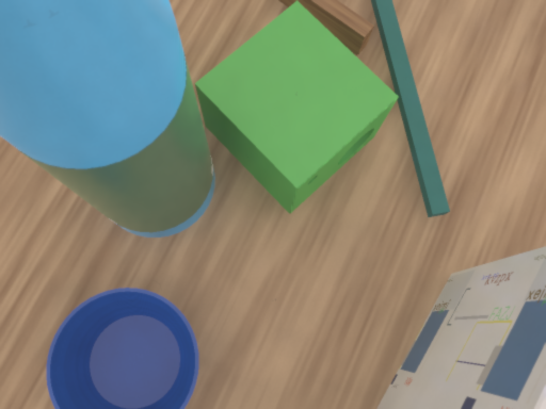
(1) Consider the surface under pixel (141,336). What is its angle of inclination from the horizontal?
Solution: 0 degrees.
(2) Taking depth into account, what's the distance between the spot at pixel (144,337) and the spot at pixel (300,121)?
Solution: 12.8 cm.
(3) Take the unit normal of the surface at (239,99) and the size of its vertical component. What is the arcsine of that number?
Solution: 90 degrees.
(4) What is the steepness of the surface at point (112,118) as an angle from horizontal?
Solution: 65 degrees.
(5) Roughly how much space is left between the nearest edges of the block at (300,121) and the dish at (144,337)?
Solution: 7.2 cm.
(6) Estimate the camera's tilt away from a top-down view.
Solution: 14 degrees.
